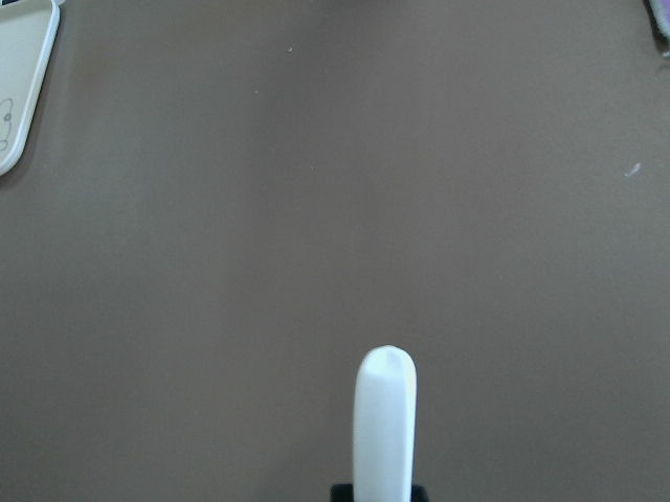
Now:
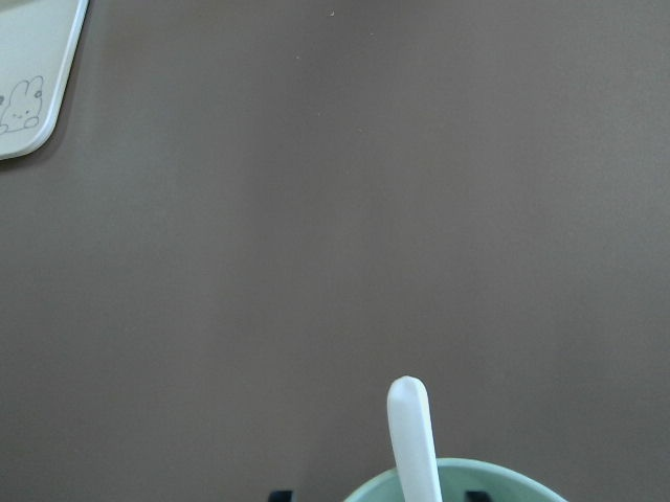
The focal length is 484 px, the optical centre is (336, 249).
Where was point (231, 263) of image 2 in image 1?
[188, 293]
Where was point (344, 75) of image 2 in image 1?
[299, 111]
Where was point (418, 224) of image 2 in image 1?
[361, 260]
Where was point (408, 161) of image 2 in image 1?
[355, 198]
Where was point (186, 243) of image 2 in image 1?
[146, 272]
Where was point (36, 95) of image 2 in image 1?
[5, 118]
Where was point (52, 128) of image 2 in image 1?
[20, 152]
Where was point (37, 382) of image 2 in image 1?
[1, 405]
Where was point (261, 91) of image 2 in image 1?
[220, 124]
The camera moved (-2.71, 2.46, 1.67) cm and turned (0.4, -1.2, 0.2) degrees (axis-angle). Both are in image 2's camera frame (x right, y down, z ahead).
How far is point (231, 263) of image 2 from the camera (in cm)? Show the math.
In image 1: (188, 293)
Lens distortion: small
Without the rotation = (188, 293) rotated by (-0.4, 1.2, -0.2) degrees = (199, 297)
Disparity in y = 297 - 263 = 34 px
Pixels from centre = 297 - 249 = 48 px
Depth = (focal length · move down - pixels from centre · move ahead) / disparity = (484 · 2.46 - 48 · 1.67) / 34 = (1190.64 - 80.16) / 34 = 1110.48 / 34 = 32.7 cm
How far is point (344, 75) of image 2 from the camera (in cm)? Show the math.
In image 1: (299, 111)
Lens distortion: small
Without the rotation = (299, 111) rotated by (-0.4, 1.2, -0.2) degrees = (309, 115)
Disparity in y = 115 - 75 = 40 px
Pixels from centre = 115 - 249 = -134 px
Depth = (focal length · move down - pixels from centre · move ahead) / disparity = (484 · 2.46 - (-134) · 1.67) / 40 = (1190.64 - (-223.78)) / 40 = 1414.42 / 40 = 35.4 cm
